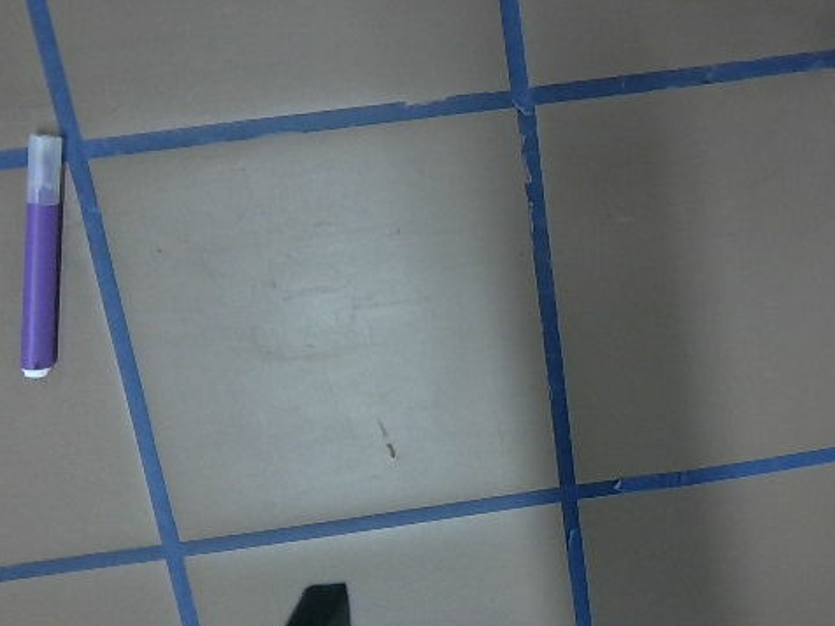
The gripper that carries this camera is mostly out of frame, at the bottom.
To line the gripper up with the pen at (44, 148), it should move 27 cm to the left and 11 cm up.
The fingertips would draw level with the pen after a forward move of 28 cm.
